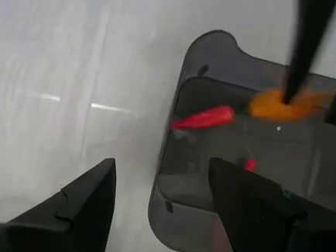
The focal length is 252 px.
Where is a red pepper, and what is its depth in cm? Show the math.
Position in the image: (202, 118)
Edges: (171, 127), (233, 111)
Size in pixels = √((233 - 171)² + (127 - 111)²) = 64 px
Actual size ≈ 5.6 cm
Depth = focal length × actual size / size in pixels = 252 × 5.6 / 64 = 22.0 cm
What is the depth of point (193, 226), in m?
0.227
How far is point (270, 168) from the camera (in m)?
0.231
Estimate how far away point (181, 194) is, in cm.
22.8
